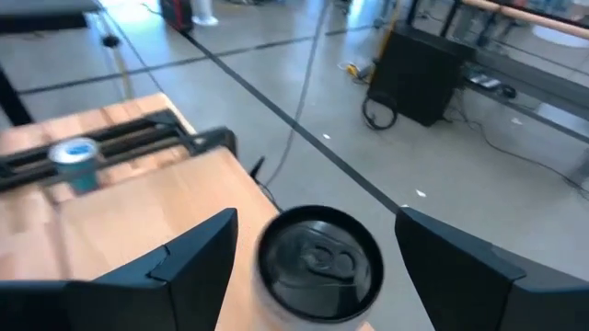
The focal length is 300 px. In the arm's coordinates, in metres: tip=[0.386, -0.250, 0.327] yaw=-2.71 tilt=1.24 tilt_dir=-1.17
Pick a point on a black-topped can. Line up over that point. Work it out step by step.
Black-topped can: at (319, 268)
Spot straight below the gripper: (311, 259)
Offset right in the picture ~ 0.002 m
Offset up in the picture ~ -0.004 m
Picture right, in the arm's axes = (cos(yaw), sin(yaw)) = (cos(-2.71), sin(-2.71)) = (-0.908, -0.418)
Picture up, in the arm's axes = (-sin(yaw), cos(yaw)) = (0.418, -0.908)
Move = offset right * picture right + offset up * picture up = 0.002 * (-0.908, -0.418) + (-0.004) * (0.418, -0.908) = (-0.003, 0.003) m
New position = tip + move = (0.386, -0.250) + (-0.003, 0.003) = (0.383, -0.247) m
Distance to move = sqrt((-0.003)**2 + 0.003**2) = 0.004 m
Lined up to begin with (within 0.02 m)? 0.004 < 0.02, so yes
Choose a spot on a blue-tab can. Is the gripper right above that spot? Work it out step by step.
Blue-tab can: at (72, 154)
Spot straight below the gripper: (311, 259)
Offset right in the picture ~ -0.283 m
Offset up in the picture ~ 0.236 m
Picture right, in the arm's axes = (cos(yaw), sin(yaw)) = (cos(-2.71), sin(-2.71)) = (-0.908, -0.418)
Picture up, in the arm's axes = (-sin(yaw), cos(yaw)) = (0.418, -0.908)
Move = offset right * picture right + offset up * picture up = -0.283 * (-0.908, -0.418) + 0.236 * (0.418, -0.908) = (0.356, -0.096) m
New position = tip + move = (0.386, -0.250) + (0.356, -0.096) = (0.742, -0.346) m
Distance to move = sqrt(0.356**2 + (-0.096)**2) = 0.369 m
Lined up (within 0.02 m)? 0.369 >= 0.02, so no
